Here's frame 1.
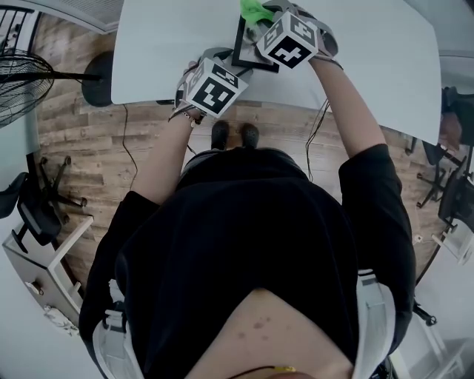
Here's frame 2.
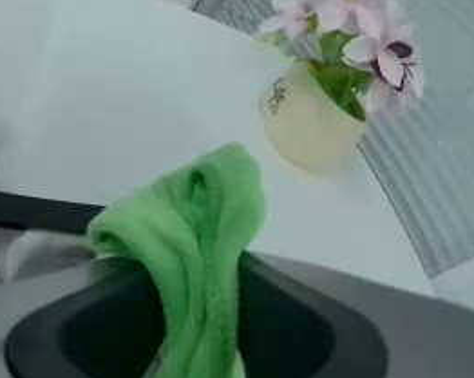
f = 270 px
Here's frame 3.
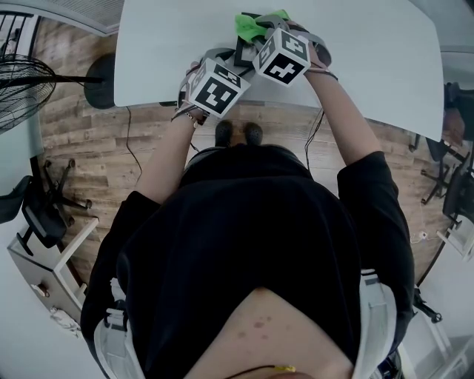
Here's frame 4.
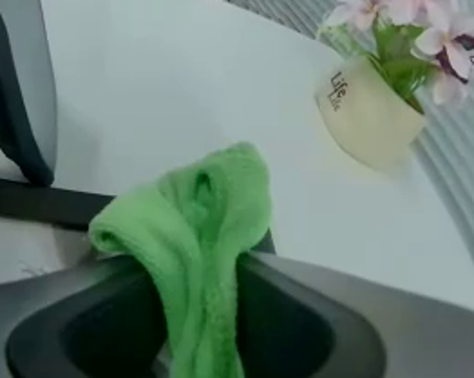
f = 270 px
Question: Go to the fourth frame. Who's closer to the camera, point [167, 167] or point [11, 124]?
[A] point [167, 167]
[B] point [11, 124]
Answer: B

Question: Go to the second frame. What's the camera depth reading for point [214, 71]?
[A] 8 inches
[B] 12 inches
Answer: B

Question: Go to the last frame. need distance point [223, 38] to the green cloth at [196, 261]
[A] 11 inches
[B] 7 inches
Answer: A

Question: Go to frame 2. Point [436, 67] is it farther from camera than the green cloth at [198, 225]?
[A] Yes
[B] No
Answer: A

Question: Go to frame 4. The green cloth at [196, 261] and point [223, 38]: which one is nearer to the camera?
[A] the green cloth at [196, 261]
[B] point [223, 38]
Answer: A

